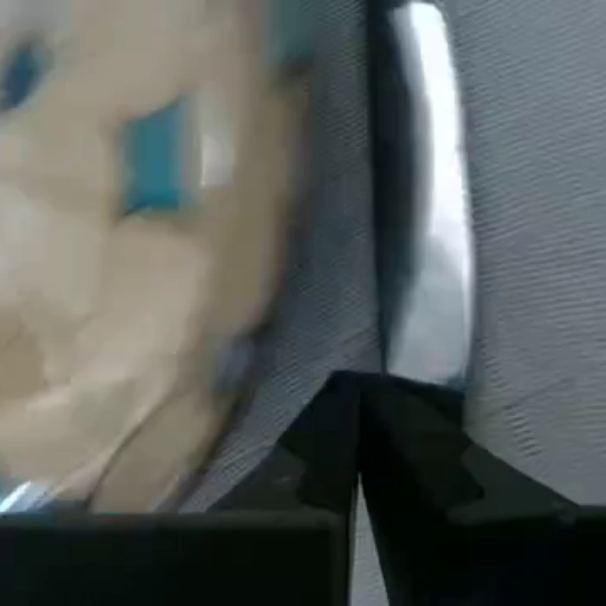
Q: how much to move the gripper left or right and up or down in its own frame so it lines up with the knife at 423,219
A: right 1.1 cm, up 3.4 cm
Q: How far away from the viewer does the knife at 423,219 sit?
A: 10.4 cm
